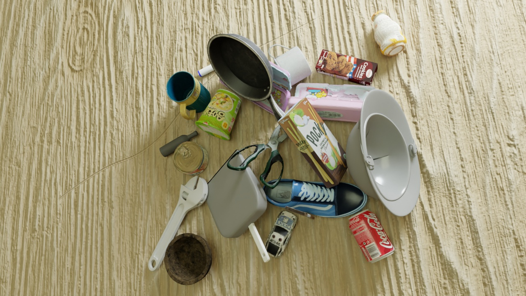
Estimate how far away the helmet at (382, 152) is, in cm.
83.0
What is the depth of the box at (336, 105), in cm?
91.1
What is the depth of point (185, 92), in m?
0.963
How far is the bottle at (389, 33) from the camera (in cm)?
91.0
